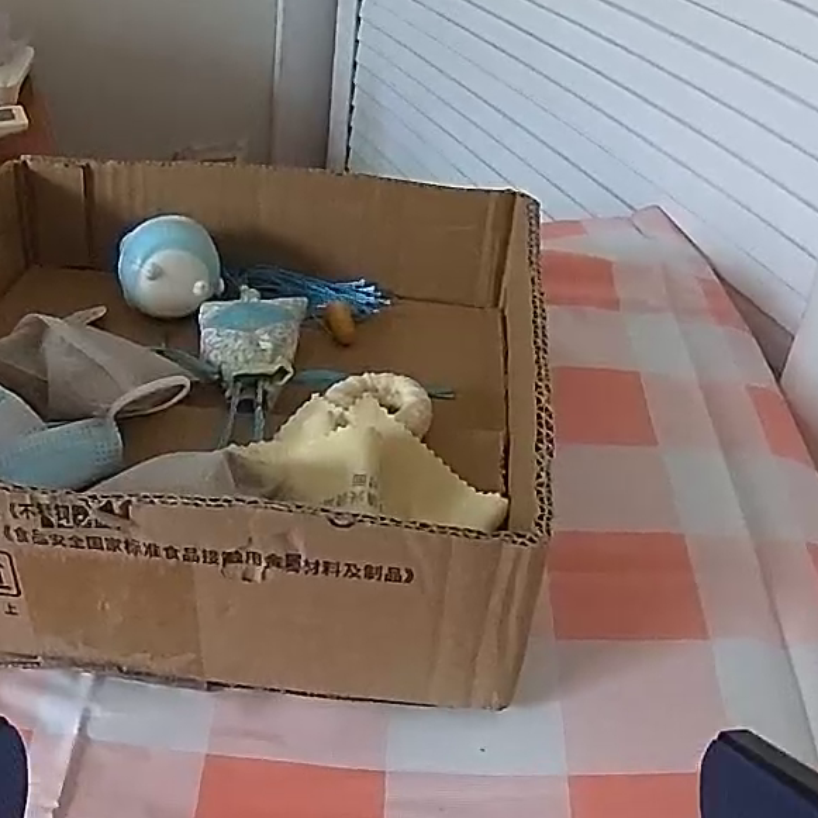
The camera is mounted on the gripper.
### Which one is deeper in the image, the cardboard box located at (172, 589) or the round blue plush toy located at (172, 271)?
the round blue plush toy

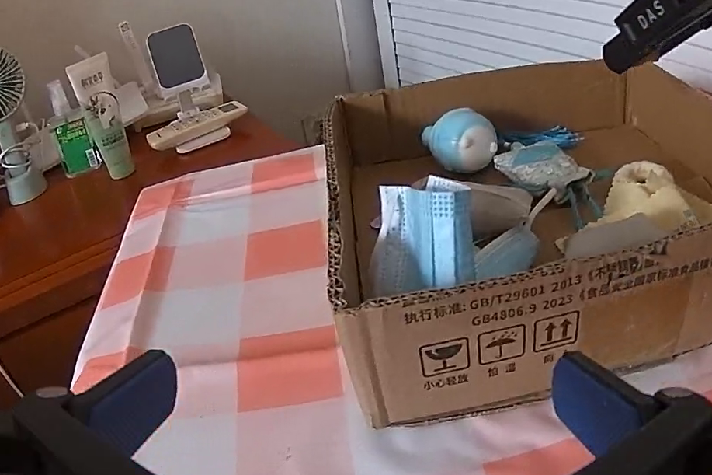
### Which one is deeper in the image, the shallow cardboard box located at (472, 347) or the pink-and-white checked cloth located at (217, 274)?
the pink-and-white checked cloth

